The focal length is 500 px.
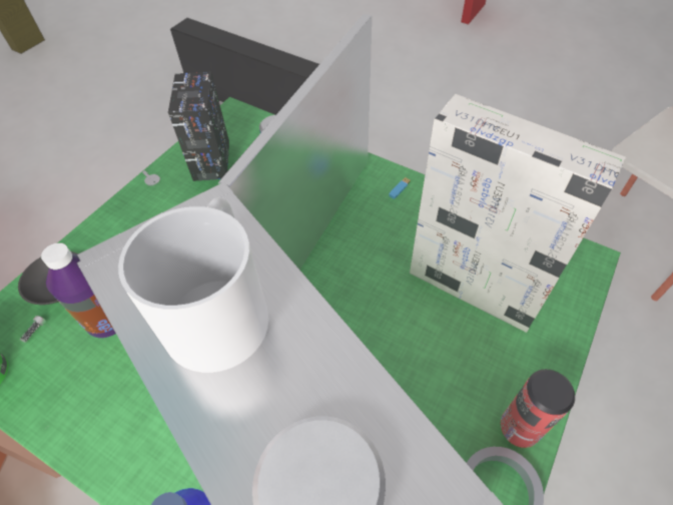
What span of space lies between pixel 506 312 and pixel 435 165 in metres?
0.26

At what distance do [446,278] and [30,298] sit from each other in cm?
62.5

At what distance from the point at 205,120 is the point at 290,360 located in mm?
547

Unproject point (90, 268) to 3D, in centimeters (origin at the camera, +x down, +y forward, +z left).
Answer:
(1.4, 46.5, 22.2)

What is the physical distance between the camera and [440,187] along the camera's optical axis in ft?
2.04

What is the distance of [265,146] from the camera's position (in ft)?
1.85

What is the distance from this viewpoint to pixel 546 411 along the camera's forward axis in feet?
1.73

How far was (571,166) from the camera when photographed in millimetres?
500

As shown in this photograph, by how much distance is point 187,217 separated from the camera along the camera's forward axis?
1.240ft

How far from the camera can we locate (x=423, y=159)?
2.31 meters

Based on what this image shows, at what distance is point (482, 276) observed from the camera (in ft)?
2.28

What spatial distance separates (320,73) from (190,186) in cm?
39.4

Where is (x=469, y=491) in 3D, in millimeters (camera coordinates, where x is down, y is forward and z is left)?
(166, 342, -92)

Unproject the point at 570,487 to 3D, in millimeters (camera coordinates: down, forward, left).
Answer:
(703, 1457, -700)

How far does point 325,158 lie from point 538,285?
1.147 ft

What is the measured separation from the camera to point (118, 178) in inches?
89.69

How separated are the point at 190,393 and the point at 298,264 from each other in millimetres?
414

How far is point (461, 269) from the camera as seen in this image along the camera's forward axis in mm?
712
